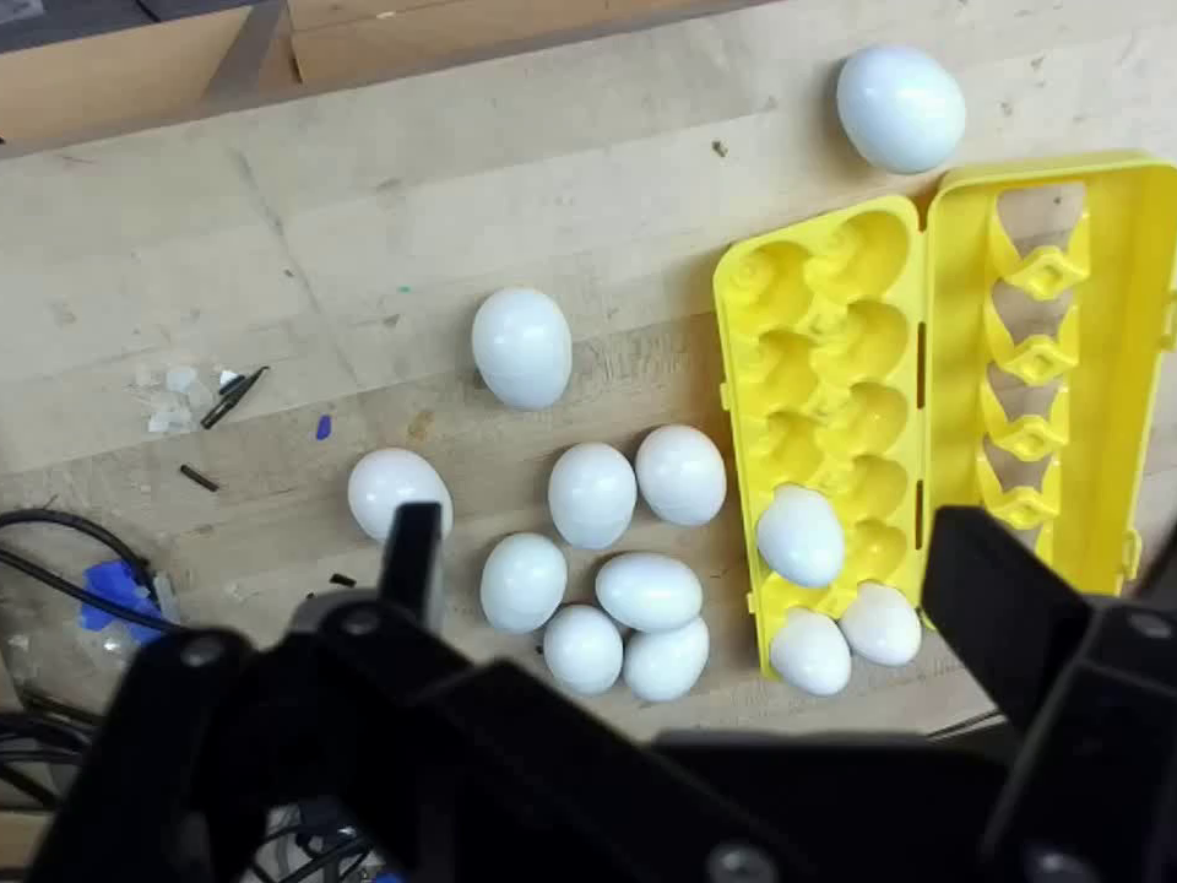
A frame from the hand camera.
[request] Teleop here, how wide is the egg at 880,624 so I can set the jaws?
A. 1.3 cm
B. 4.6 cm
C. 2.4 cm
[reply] B
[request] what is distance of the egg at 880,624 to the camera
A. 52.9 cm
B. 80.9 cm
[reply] A
